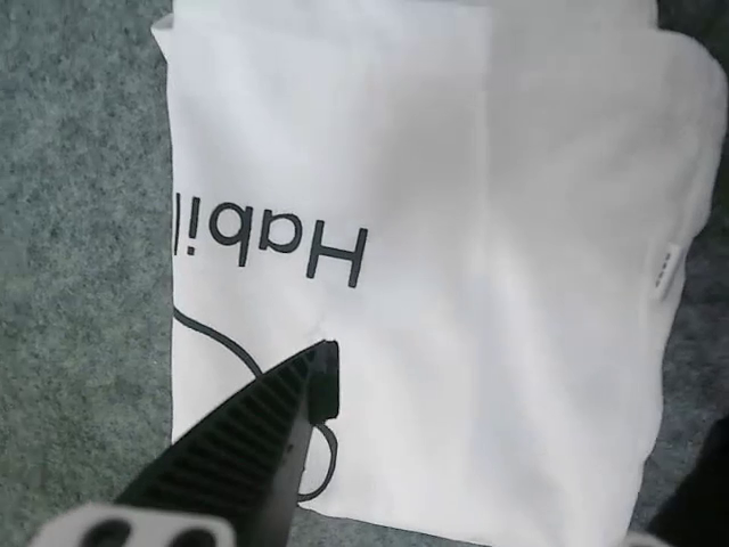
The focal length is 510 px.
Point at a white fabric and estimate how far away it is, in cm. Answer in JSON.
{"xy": [519, 150], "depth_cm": 15.7}
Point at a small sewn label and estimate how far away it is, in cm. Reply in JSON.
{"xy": [672, 256], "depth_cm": 15.1}
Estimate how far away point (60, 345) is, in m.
0.215
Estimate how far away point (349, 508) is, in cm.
19.3
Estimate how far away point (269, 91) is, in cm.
17.4
